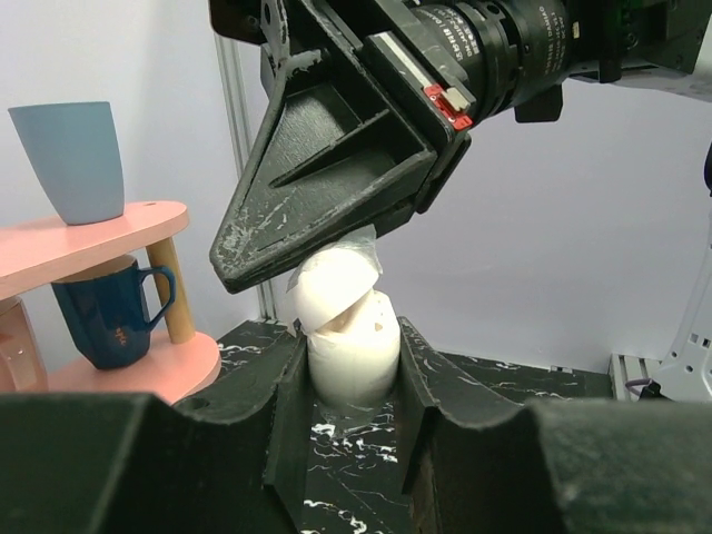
The depth gap between pixel (x=425, y=116) and the farther pixel (x=512, y=94) is 5.4 cm.
The direct distance between pixel (x=191, y=109) and pixel (x=106, y=200) works out to 46.8 cm.
Pixel (x=272, y=209) sits 14.1 cm from the camera.
The distance separating pixel (x=195, y=206) and pixel (x=425, y=116) is roughly 77.9 cm.
From where the picture was taken, pixel (x=195, y=206) is about 84.2 cm away.
The Euclidean distance from pixel (x=512, y=94) to pixel (x=272, y=209) measures 13.0 cm.
The camera's distance to pixel (x=106, y=200) comes out to 40.7 cm.
